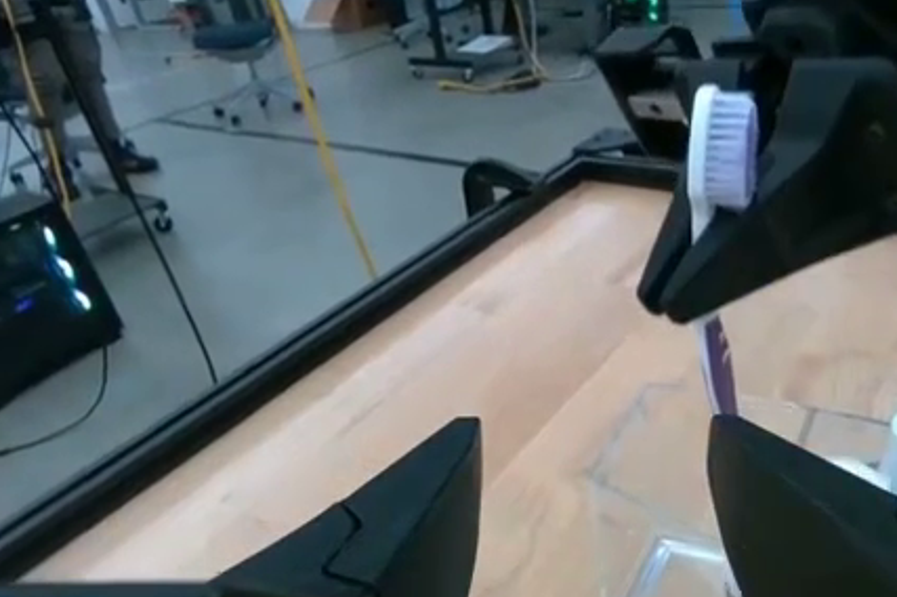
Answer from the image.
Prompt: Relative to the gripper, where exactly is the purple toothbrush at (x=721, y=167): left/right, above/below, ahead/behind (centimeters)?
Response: Should be 4 centimeters to the right, 3 centimeters up and 7 centimeters forward.

